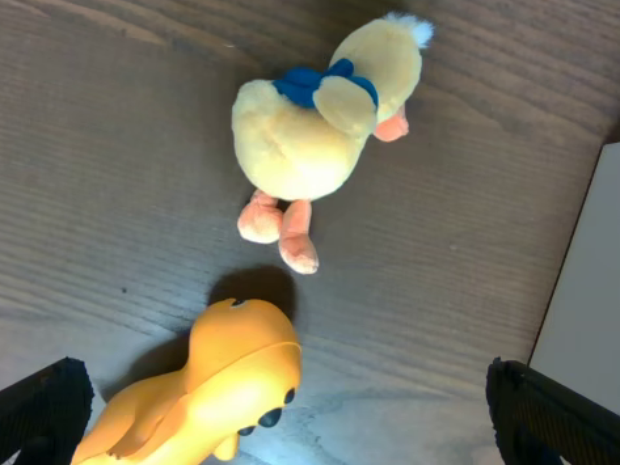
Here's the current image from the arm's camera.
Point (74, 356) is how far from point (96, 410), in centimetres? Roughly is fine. 4 centimetres.
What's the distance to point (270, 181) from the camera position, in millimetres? 216 millimetres.
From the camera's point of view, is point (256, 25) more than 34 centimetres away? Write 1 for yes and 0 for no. 0
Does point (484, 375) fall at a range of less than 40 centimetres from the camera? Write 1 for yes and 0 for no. 1
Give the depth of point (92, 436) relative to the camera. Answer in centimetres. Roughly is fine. 21 centimetres.
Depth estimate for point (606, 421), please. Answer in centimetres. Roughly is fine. 7 centimetres.
